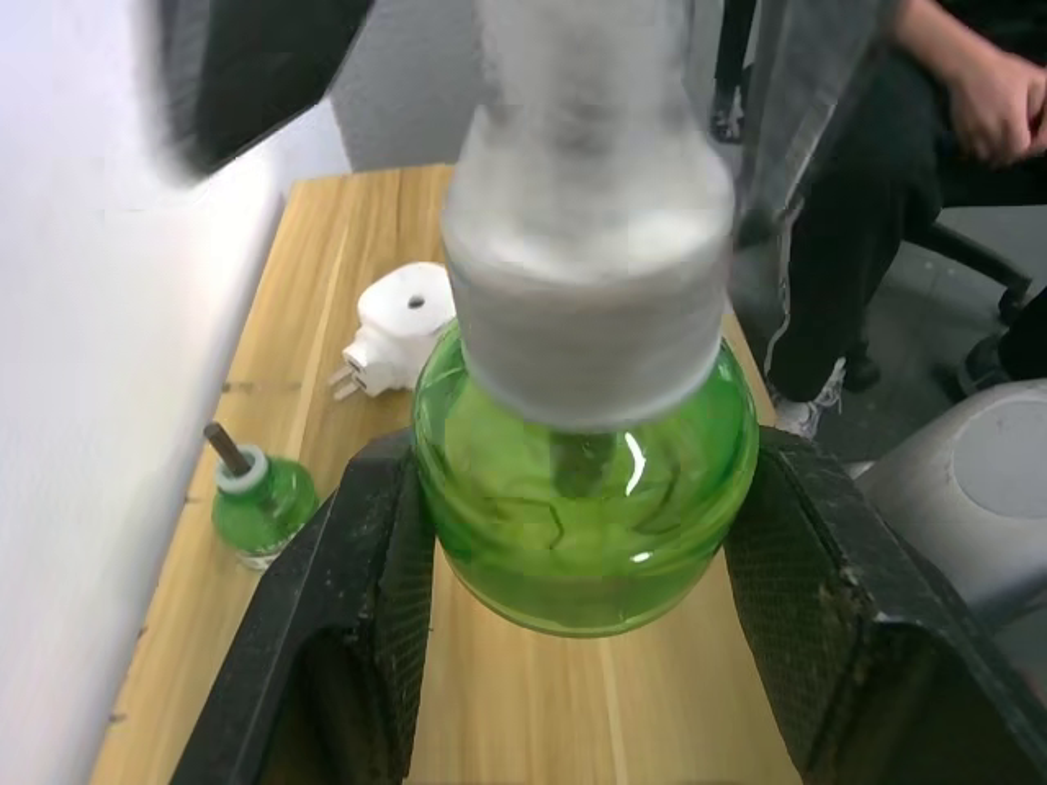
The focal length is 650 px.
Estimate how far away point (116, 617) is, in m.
0.261
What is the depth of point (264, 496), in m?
0.258
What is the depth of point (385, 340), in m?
0.316
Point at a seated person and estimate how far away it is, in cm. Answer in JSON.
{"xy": [967, 98], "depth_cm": 71.5}
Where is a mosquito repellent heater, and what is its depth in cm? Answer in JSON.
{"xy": [399, 326], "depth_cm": 31.5}
